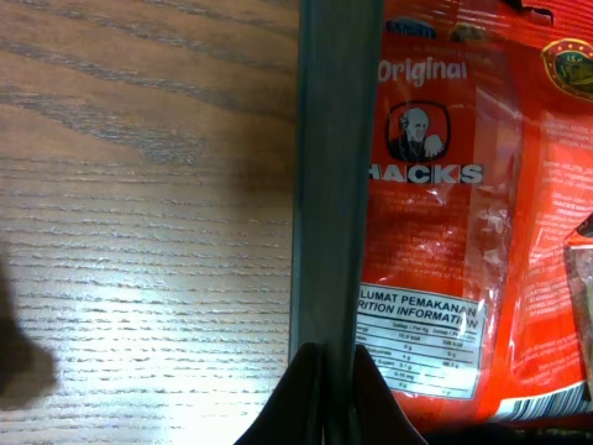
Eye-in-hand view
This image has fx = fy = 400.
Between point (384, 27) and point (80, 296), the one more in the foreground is point (384, 27).
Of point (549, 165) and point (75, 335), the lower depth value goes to point (549, 165).
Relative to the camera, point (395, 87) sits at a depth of 4.3 inches.
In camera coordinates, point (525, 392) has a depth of 4.6 inches.
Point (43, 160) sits 5.1 inches from the camera.
